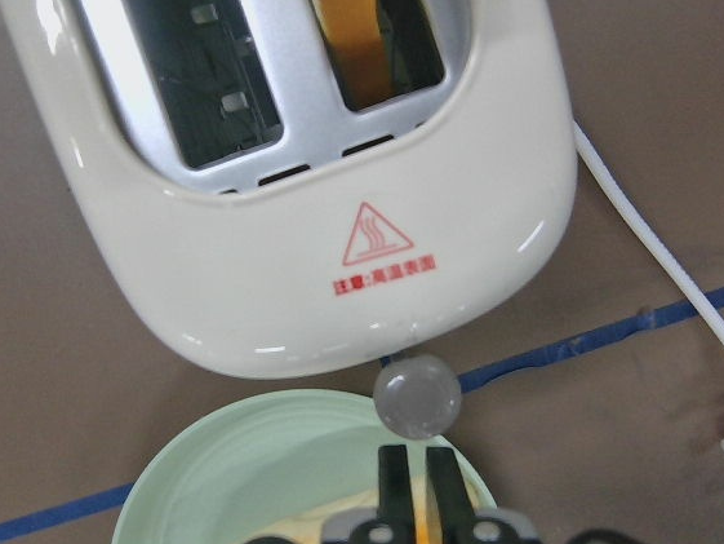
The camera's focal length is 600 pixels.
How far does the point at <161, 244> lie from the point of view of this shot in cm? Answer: 14.7
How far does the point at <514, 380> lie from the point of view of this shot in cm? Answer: 30.4
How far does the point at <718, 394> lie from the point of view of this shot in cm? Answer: 30.2
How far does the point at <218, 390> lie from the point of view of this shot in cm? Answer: 30.8
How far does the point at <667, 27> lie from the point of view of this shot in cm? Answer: 28.6
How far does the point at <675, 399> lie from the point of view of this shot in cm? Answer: 30.3
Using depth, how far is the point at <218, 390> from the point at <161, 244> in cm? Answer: 17.6
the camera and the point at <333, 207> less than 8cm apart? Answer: Nope
